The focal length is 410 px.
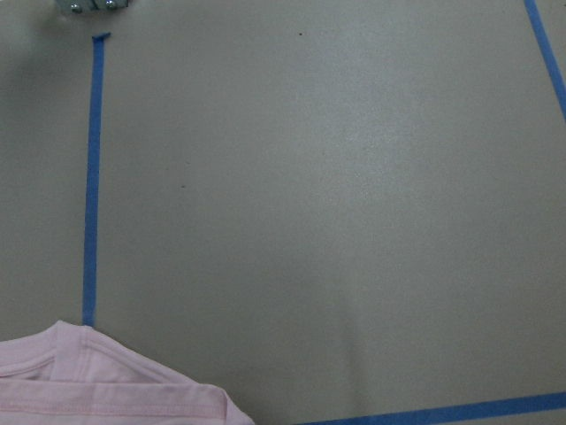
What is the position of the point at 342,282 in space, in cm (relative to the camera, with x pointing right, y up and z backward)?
(4.3, -5.3, -30.3)

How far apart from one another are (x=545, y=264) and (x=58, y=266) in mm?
367

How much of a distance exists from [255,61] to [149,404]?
0.946 feet

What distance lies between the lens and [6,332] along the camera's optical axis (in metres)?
0.299

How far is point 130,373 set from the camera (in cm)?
28.7

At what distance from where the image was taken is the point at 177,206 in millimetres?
326

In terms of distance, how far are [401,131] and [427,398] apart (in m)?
0.204

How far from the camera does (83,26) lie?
38.6 centimetres

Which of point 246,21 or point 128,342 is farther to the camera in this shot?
point 246,21

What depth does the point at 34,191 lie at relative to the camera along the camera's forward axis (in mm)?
334

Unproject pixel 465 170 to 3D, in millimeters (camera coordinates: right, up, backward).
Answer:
(146, 33, -329)

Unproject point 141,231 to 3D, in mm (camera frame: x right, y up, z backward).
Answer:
(-112, -16, -320)

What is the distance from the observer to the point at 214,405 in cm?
27.9

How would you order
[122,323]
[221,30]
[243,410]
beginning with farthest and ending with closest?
[221,30], [122,323], [243,410]

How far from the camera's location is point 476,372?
11.08 inches

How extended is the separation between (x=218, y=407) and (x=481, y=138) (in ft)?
0.951

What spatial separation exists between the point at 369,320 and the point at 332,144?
0.469ft

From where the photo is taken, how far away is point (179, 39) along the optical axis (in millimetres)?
378

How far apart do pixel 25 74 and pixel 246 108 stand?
0.679ft

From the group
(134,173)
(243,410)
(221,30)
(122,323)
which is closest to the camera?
(243,410)

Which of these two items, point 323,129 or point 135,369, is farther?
point 323,129

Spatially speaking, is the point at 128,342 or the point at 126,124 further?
the point at 126,124

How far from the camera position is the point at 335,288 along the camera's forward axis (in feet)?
0.991
